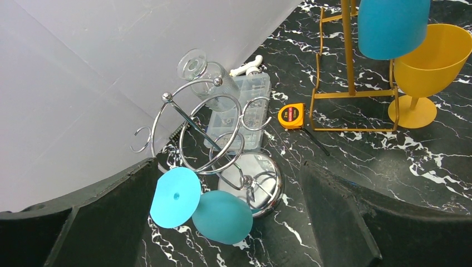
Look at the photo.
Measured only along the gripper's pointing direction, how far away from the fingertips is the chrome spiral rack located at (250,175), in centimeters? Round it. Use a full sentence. The remaining forward travel before the fingers are even with the chrome spiral rack located at (250,175) is 18 centimeters.
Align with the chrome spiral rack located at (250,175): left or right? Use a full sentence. Relative to the end effector, the chrome spiral rack located at (250,175) falls on the right.
